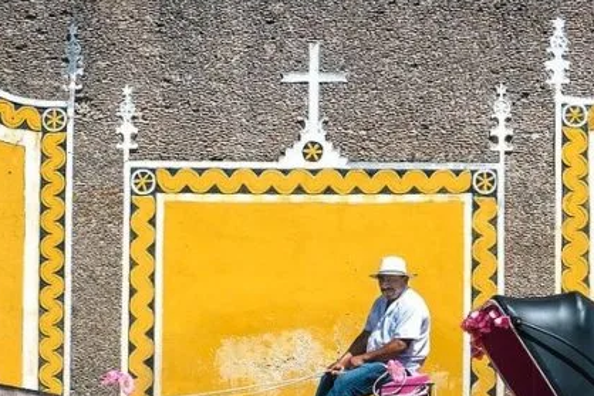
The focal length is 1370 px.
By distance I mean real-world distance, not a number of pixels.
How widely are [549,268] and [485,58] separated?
1.50m

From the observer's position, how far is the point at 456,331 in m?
9.18

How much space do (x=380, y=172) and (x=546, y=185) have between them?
44.6 inches

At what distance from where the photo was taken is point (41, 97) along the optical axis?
939 centimetres

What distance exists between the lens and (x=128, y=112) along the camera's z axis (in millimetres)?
9356

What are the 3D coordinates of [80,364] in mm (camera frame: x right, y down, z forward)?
(-1465, 1124, 9199)

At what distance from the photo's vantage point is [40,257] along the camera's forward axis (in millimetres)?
9256

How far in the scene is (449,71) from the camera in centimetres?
938

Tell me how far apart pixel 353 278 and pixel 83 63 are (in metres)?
2.36

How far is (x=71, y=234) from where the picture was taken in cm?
927

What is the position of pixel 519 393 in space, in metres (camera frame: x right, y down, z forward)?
(1.18, 1.04, 7.17)

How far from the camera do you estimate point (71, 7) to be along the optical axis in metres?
9.45

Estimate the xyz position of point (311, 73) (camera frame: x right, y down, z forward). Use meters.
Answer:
(0.10, -0.85, 9.39)

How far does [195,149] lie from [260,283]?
3.32 feet

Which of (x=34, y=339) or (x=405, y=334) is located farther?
(x=34, y=339)

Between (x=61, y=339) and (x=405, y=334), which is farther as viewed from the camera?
(x=61, y=339)

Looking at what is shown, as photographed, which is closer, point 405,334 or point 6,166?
point 405,334

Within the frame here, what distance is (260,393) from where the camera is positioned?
9.23 m

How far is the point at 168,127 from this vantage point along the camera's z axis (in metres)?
9.36

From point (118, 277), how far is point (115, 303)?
174mm

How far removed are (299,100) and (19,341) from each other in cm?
251
